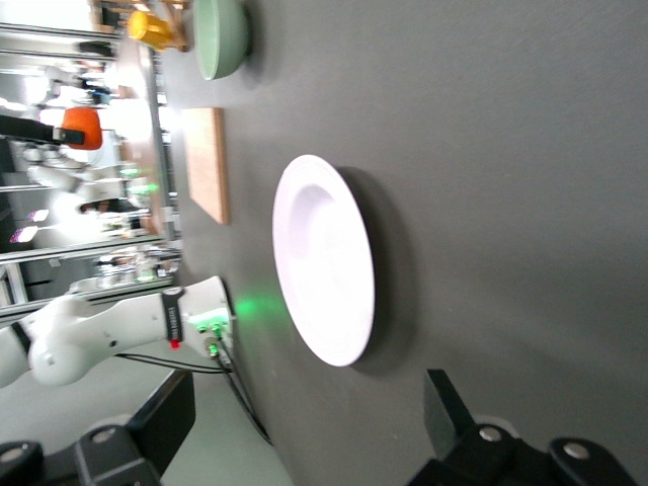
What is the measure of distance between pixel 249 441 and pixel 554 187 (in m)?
0.793

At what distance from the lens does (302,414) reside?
60.6cm

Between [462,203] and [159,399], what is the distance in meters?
0.219

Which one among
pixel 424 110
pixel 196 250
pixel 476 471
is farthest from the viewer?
pixel 196 250

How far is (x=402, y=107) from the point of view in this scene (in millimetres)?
307

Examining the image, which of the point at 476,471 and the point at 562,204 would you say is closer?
the point at 476,471

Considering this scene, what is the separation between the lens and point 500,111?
23.2 cm

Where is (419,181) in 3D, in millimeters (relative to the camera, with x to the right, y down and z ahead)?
(71, -48, 302)

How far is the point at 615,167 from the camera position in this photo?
18.4 centimetres

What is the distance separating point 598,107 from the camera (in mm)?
186

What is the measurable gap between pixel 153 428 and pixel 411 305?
24.8cm

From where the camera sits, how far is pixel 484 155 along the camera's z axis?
24.7 cm

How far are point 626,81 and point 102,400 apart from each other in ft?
3.534

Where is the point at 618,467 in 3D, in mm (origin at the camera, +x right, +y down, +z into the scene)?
(67, 51, 90)

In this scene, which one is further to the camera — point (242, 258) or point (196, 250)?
point (196, 250)

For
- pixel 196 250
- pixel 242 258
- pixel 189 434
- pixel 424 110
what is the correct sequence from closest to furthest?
1. pixel 424 110
2. pixel 242 258
3. pixel 189 434
4. pixel 196 250

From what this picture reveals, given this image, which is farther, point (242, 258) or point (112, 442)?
point (242, 258)

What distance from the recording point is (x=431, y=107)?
0.280 metres

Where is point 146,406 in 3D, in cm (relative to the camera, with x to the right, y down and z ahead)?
(-5.6, 5.0, 12.1)

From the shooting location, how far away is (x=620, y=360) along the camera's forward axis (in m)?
0.194

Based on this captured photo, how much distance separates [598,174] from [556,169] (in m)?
0.022

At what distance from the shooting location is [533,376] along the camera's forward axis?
238 mm

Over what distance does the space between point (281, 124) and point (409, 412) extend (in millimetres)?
374
